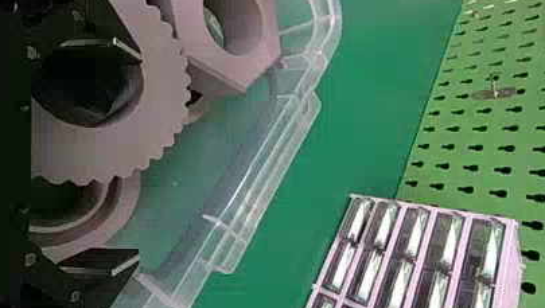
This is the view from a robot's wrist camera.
> Which is farther out, the point at x=458, y=35 or the point at x=193, y=167?
the point at x=458, y=35
> Locate the bin wall and estimate the distance from the camera (centimetres).
x=240, y=214, 16.6cm
